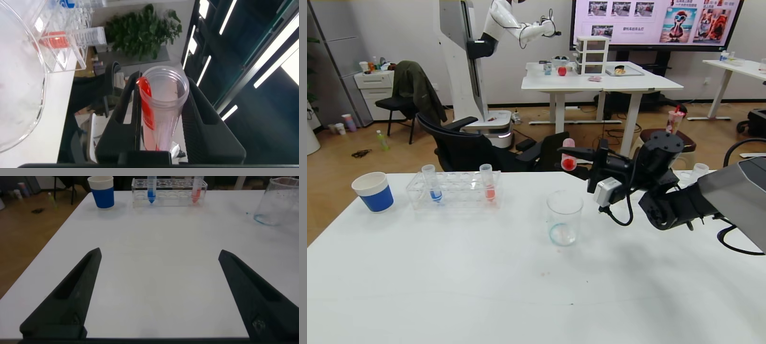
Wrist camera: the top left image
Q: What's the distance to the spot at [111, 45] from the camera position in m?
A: ~3.22 metres
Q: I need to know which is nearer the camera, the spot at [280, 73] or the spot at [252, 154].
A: the spot at [280, 73]
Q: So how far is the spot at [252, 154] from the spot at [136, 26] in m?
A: ~3.68 metres
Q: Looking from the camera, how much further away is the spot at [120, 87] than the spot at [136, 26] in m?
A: ~0.55 metres
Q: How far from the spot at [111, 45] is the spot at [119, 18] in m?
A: ~0.67 metres
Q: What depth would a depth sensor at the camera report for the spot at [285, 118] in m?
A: ~2.47 metres
